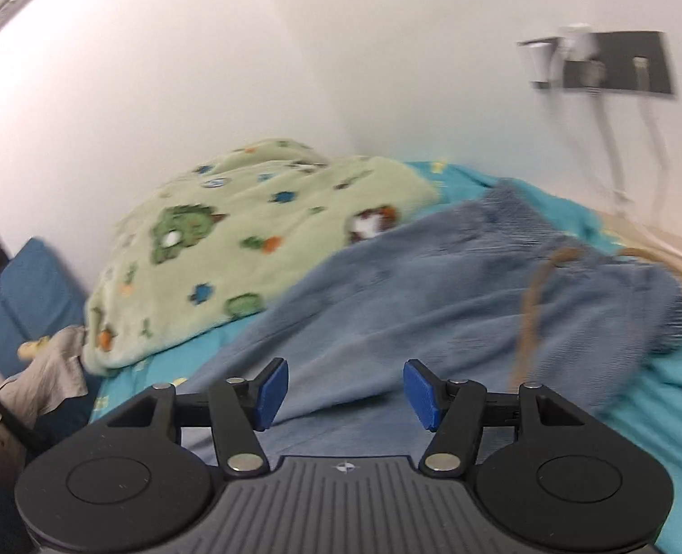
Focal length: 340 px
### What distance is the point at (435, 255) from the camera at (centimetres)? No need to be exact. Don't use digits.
Thirty-nine centimetres.

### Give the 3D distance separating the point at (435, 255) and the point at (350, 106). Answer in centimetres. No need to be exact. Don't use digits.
Eighty-eight centimetres.

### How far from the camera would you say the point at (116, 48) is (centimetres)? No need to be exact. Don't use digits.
Eighty centimetres.

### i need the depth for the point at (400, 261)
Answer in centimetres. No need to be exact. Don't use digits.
Forty-four centimetres.

